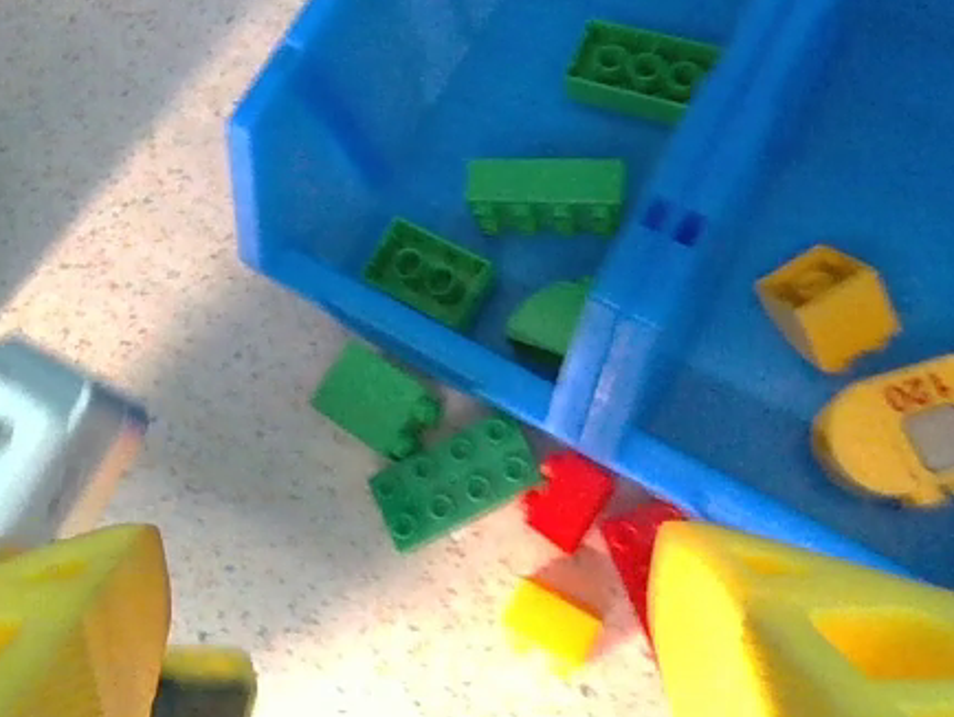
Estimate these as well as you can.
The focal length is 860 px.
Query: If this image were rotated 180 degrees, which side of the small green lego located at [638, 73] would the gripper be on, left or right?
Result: Right
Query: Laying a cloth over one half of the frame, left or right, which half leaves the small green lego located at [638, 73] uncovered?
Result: Left
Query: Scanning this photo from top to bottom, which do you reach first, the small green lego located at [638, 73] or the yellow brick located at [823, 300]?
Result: The small green lego
